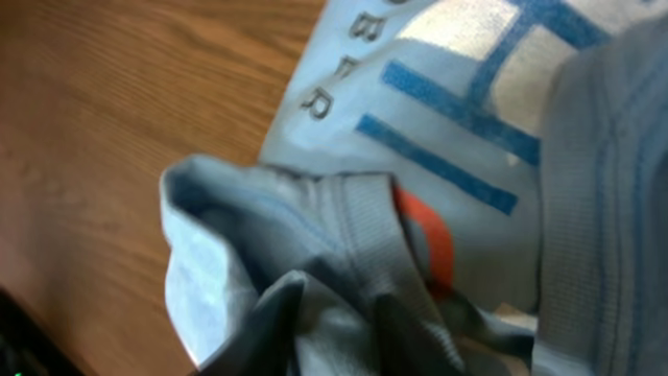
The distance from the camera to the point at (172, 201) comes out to 12.1 cm.
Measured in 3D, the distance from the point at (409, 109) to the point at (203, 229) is 7.7 cm.
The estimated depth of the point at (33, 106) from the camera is 29.5 cm.
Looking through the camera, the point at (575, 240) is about 8.5 cm away.
